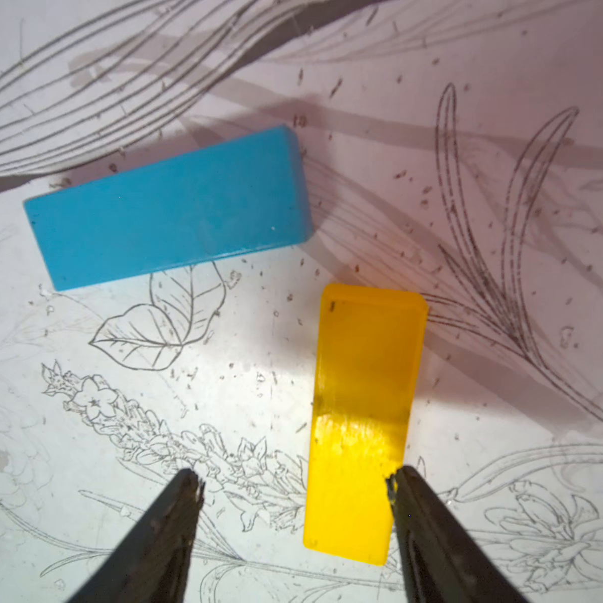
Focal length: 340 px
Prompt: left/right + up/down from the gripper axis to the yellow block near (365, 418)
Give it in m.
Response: 0.020 m right; 0.012 m up.

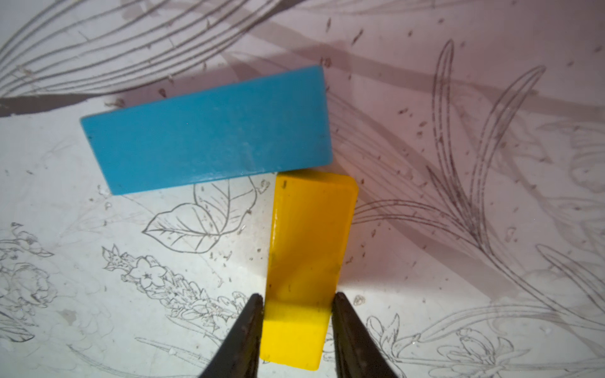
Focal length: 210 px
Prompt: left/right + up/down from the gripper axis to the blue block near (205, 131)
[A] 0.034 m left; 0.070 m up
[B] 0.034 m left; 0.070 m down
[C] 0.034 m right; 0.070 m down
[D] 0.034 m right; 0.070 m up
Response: [A] 0.034 m left; 0.070 m up

